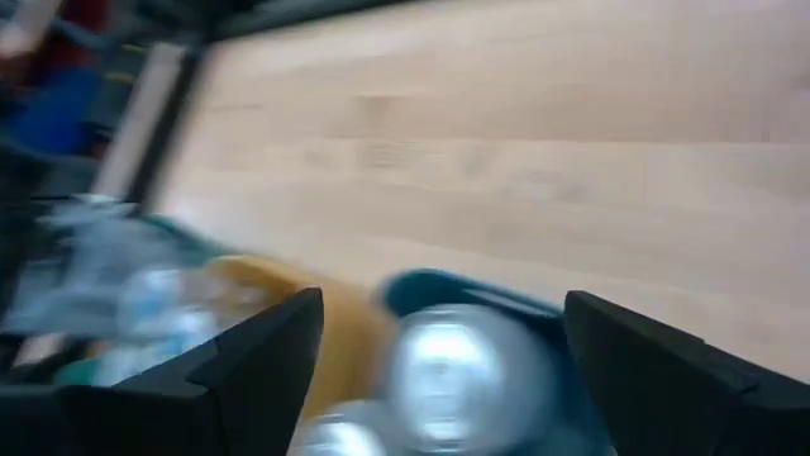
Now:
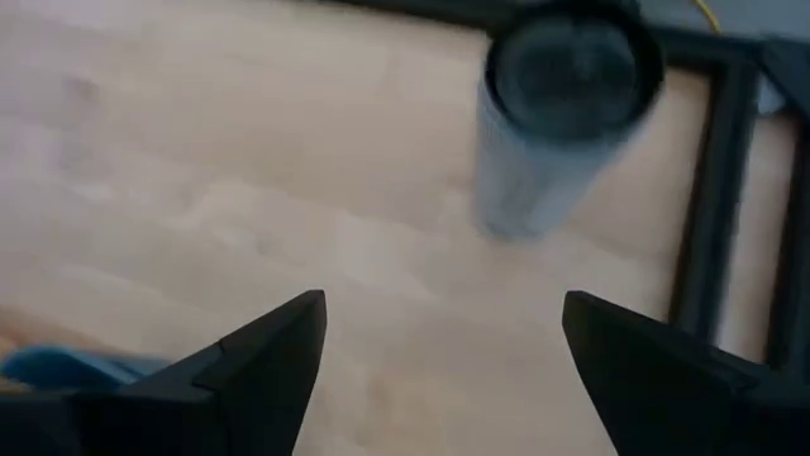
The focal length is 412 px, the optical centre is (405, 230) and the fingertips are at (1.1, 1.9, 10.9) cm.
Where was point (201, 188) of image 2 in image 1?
[496, 155]
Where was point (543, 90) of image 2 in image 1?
out of view
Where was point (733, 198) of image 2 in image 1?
out of view
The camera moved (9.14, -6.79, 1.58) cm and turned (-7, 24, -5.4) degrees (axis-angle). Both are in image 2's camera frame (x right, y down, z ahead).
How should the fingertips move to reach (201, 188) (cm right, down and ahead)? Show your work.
Same point in image 1: (496, 155)
Lens distortion: small
Corrected for the turn = (496, 155) rotated by (7, -24, 5.4) degrees = (330, 103)
Parallax in x = 330 - 201 = 129 px
Pixels from centre = 330 - 405 = -75 px
Depth = (focal length × move right - pixels from centre × move ahead) / parallax = (412 × 9.14 - (-75) × 1.58) / 129 = (3765.68 - (-118.5)) / 129 = 3884.18 / 129 = 30.1 cm
Right of the camera ≈ -15.1 cm
Down from the camera ≈ -3.2 cm
From the fingertips = (right, down, depth) - fingertips = (-15.1, -3.2, 30.1) - (1.1, 1.9, 10.9) = (-16.2, -5.1, 19.2) cm
Between the fingers? no
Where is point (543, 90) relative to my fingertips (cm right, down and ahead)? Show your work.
Same point in image 1: out of view, so can't triangulate
Depth ≈ 13.1 cm
Right of the camera = (x - centre x) × depth / focal length = (543 - 405) × 13.1 / 412 = 4.4 cm
Down from the camera = (y - centre y) × depth / focal length = (90 - 230) × 13.1 / 412 = -4.5 cm
From the fingertips = (right, down, depth) - fingertips = (4.4, -4.5, 13.1) - (1.1, 1.9, 10.9) = (3.3, -6.4, 2.2) cm
Between the fingers? no
